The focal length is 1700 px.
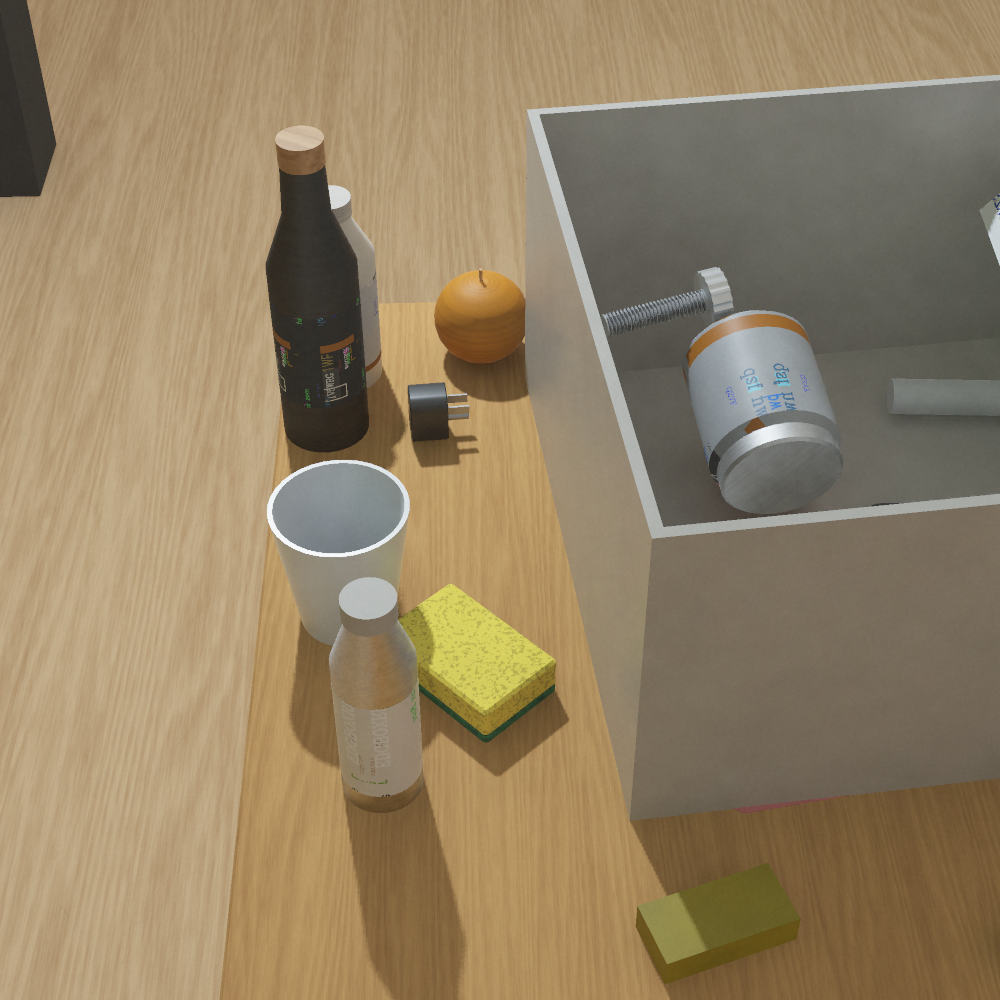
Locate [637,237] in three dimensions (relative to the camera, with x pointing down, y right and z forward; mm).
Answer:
(-180, 94, 1162)

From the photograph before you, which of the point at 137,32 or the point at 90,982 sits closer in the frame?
the point at 90,982

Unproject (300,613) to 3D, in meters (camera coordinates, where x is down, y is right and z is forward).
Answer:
(0.070, -0.123, 1.046)

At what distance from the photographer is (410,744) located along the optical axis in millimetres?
927

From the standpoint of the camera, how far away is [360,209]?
121.58 inches

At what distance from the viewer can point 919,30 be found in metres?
3.580

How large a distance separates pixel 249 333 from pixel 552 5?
1.278 meters

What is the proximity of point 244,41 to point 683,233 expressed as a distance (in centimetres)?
260.0

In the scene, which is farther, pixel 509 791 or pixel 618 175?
pixel 618 175

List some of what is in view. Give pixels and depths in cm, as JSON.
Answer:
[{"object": "jar", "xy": [762, 412], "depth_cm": 103.7}, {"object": "block", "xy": [717, 923], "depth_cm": 87.9}]

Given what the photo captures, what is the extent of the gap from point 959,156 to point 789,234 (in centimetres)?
12.4

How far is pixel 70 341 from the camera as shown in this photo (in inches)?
110.35

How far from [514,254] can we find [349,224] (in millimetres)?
1846

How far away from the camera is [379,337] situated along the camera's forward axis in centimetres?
122.4

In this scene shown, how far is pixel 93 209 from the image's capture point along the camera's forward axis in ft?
10.143

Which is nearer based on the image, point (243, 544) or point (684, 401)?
point (684, 401)

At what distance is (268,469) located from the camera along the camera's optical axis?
2.568 m

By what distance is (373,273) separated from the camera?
46.48 inches
